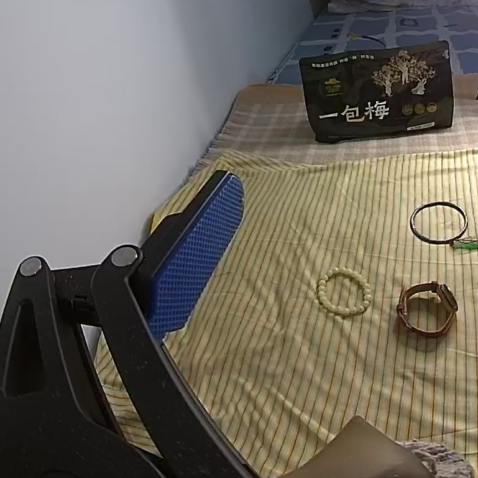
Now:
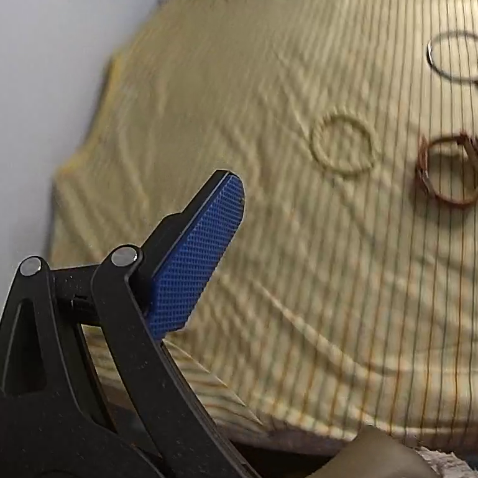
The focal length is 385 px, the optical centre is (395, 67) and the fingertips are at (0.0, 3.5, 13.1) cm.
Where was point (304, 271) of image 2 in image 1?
[310, 382]
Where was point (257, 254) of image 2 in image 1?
[274, 369]
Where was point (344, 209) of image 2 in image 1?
[343, 339]
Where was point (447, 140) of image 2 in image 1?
[424, 288]
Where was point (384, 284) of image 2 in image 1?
[373, 392]
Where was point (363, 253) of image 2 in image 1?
[357, 370]
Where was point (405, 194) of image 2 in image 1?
[390, 328]
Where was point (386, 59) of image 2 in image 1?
[377, 227]
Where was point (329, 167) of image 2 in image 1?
[331, 310]
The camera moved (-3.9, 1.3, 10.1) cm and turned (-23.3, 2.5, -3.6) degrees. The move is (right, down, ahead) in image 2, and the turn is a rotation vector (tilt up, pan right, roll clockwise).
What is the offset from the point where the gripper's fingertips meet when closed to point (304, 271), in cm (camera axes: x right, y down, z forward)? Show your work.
Match in image 1: (310, 382)
Lens distortion: too large to triangulate
Estimated depth ≈ 23.7 cm
Right of the camera ≈ -6.4 cm
Down from the camera ≈ 14.3 cm
Offset = (right, down, depth) − fingertips = (-6.4, 14.3, 23.7) − (0.0, 3.5, 13.1) = (-6.4, 10.8, 10.6) cm
If I closed now, would that point be between the fingertips? no
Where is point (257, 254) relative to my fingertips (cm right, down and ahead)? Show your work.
Match in image 1: (274, 369)
Lens distortion: too large to triangulate
Estimated depth ≈ 24.2 cm
Right of the camera ≈ -10.1 cm
Down from the camera ≈ 13.5 cm
Offset = (right, down, depth) − fingertips = (-10.1, 13.5, 24.2) − (0.0, 3.5, 13.1) = (-10.1, 10.0, 11.1) cm
If I closed now, would that point be between the fingertips? no
